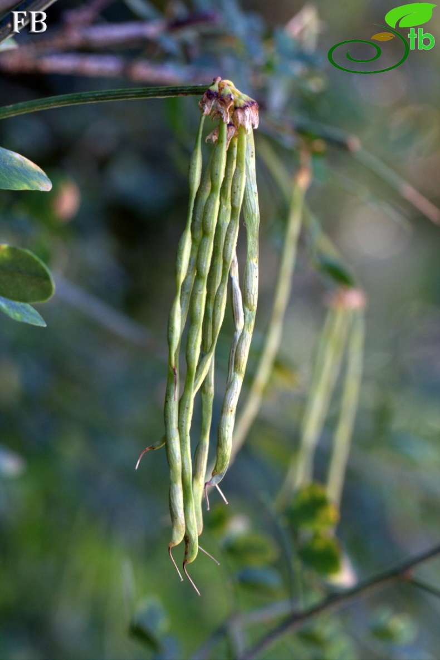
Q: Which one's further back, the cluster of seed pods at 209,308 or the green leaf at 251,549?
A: The green leaf is further away.
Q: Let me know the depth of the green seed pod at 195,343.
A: That's 5.7 in.
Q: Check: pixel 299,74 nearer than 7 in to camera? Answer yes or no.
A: No.
